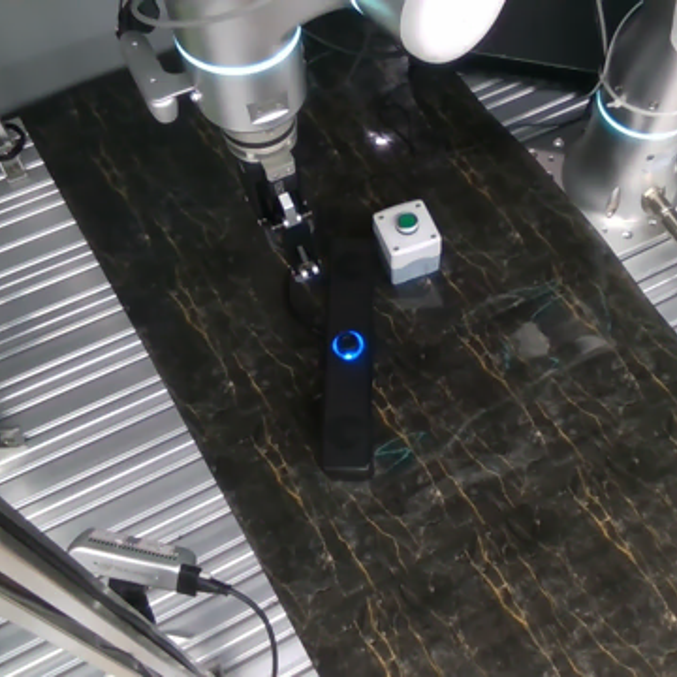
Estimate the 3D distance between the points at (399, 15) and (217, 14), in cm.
13.2
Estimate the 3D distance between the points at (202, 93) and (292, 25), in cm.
9.8
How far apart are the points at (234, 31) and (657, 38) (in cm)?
51.6
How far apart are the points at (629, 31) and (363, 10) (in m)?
0.449
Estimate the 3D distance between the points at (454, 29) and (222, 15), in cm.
16.9
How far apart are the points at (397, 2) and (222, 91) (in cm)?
17.2
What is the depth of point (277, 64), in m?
0.695
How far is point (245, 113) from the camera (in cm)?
72.4
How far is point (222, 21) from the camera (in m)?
0.635
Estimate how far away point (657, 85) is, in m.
1.007
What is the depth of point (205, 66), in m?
0.682
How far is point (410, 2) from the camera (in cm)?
61.6
